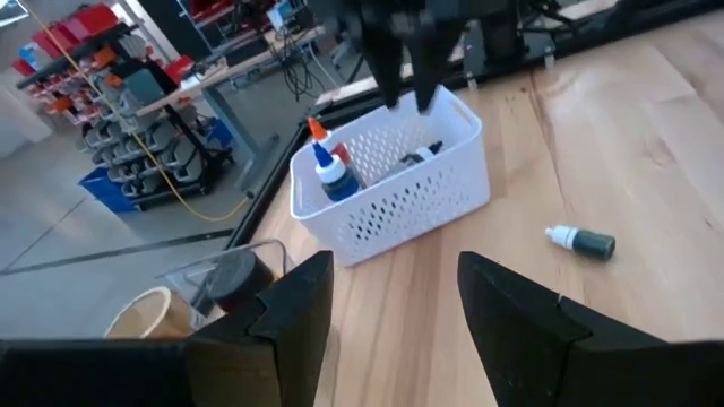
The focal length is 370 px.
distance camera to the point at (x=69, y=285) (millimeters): 2689
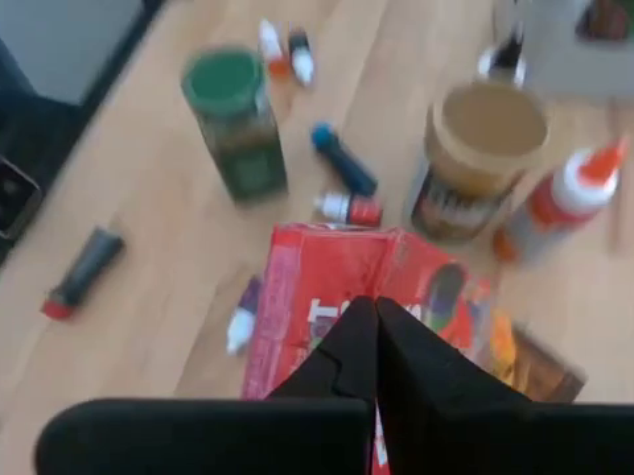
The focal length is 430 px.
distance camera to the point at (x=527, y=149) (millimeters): 200
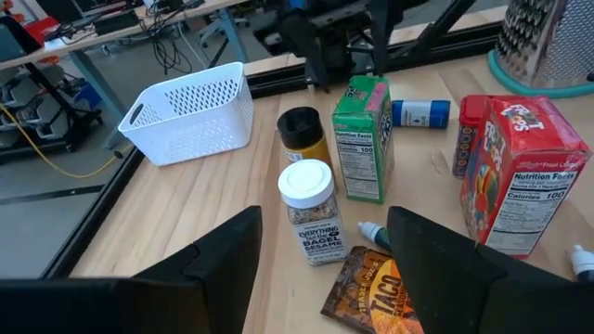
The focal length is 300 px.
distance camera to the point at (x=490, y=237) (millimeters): 245
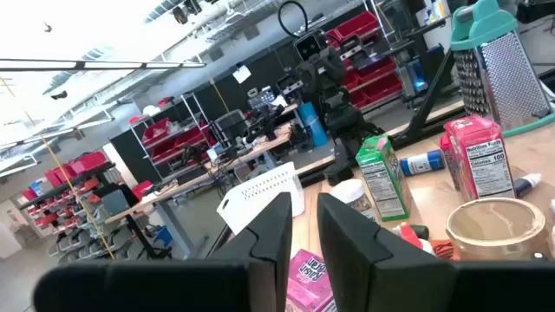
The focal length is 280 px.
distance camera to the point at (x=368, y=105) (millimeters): 4013
